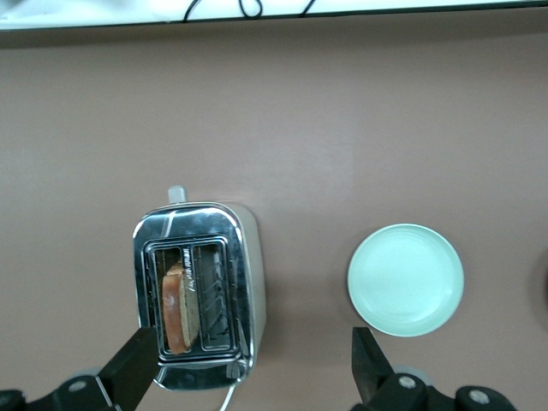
the toaster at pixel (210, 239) offset left or right of the gripper (centimetres; count right as positive): -7.7
distance, fingertips to the bread slice (centimetres): 26.8
remaining stroke from the jaw tips to the toaster (centimetres): 27.0
